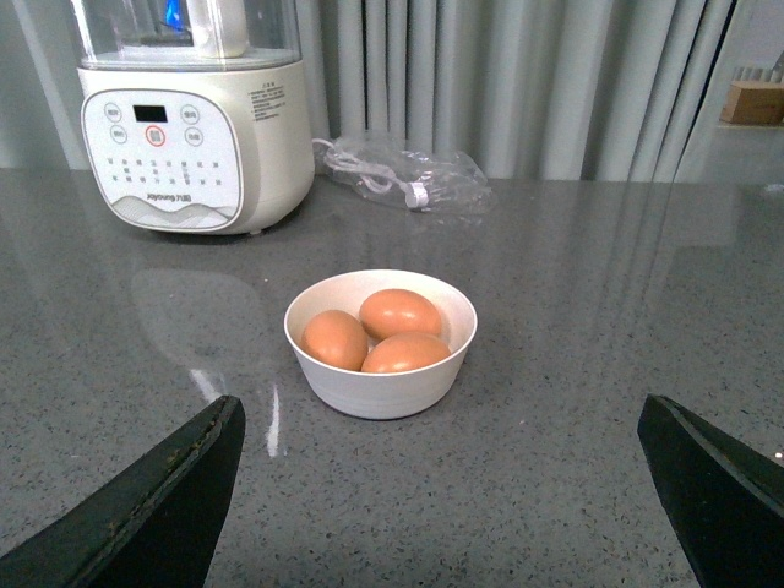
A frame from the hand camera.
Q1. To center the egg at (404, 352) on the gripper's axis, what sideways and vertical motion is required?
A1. left 0.2 cm / down 9.3 cm

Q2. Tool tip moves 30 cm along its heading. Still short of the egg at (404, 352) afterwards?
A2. nope

